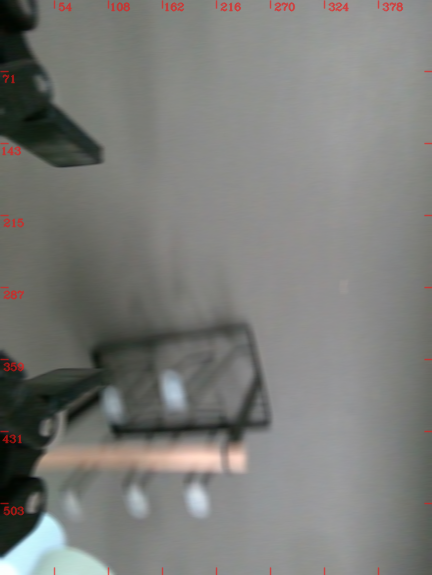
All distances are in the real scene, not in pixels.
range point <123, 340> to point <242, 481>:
251 mm
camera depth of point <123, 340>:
483 mm
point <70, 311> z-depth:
498 mm
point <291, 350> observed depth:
427 mm
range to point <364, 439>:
421 mm
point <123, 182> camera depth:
450 mm
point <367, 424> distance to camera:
417 mm
